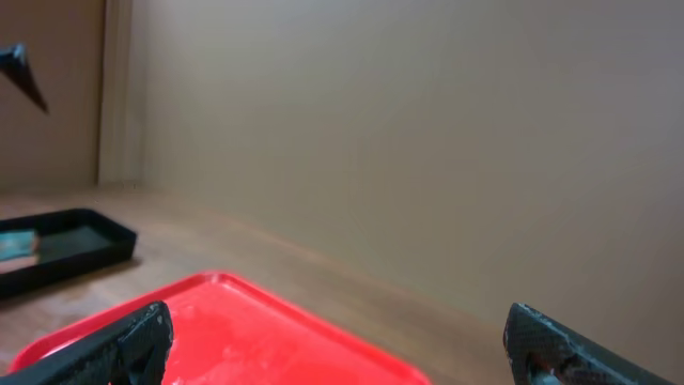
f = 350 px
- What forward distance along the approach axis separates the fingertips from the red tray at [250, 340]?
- 26.4cm
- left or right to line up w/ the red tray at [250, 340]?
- Left
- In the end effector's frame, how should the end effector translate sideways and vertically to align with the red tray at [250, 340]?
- Left: 12.0cm and down: 30.2cm
